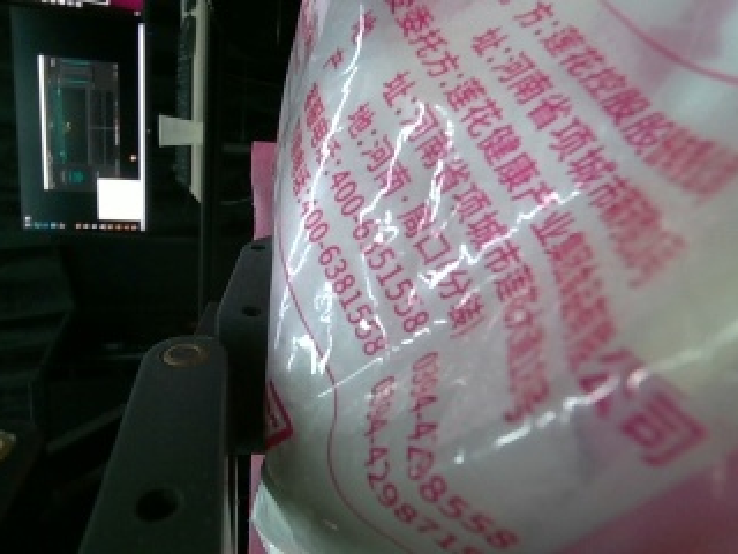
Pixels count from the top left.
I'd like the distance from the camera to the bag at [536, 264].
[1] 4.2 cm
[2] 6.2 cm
[2]

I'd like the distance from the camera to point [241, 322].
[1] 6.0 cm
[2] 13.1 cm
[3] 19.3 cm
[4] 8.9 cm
[4]

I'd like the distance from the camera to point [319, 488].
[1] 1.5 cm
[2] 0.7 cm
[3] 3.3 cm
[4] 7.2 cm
[4]

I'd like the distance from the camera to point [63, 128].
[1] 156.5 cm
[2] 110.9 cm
[1]

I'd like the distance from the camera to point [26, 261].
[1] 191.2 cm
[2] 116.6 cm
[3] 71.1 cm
[1]

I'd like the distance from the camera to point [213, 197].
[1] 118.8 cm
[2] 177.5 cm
[1]

